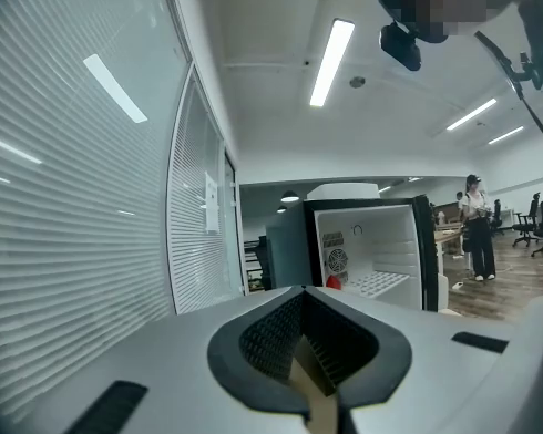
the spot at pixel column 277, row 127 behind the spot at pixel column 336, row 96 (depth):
65 cm
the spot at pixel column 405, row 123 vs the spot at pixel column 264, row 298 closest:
The spot at pixel column 264, row 298
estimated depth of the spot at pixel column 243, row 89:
236 cm
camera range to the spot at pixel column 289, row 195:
387 cm
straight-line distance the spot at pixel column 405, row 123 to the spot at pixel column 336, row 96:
205 cm
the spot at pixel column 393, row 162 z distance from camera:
308 cm
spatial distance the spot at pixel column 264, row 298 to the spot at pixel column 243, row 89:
316 cm
